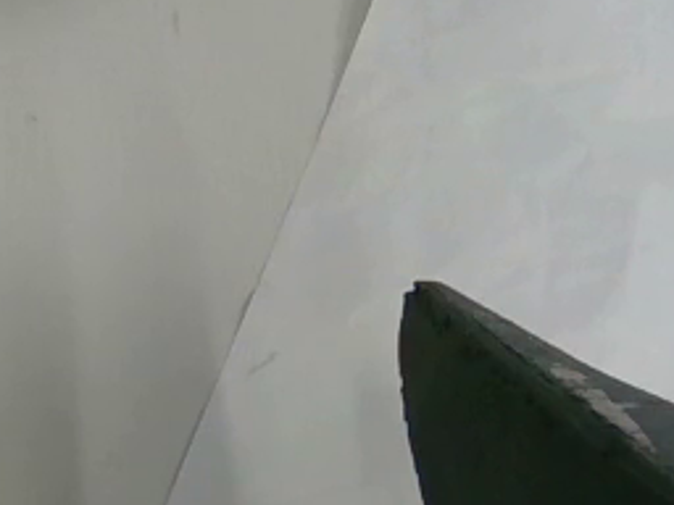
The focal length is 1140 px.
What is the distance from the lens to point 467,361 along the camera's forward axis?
0.129 metres

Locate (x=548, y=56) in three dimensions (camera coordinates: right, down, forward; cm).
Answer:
(4.1, -4.0, 24.4)

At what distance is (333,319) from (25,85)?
0.243 feet

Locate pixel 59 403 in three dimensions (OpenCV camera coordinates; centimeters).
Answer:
(-4.8, 2.6, 19.3)

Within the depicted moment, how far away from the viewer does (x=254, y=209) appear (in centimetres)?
21.6

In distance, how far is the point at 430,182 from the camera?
227 millimetres

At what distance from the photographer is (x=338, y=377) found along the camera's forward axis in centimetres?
20.7

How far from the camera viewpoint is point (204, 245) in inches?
8.29

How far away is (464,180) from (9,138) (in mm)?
88

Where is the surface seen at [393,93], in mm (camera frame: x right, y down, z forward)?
(10, -32, 233)

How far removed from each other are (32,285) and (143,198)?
27 millimetres

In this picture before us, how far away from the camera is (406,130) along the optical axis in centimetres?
23.0

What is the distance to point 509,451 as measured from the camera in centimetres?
11.8

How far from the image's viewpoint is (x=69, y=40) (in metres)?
0.221

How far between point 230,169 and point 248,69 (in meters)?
0.023

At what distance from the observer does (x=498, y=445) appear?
0.397 feet
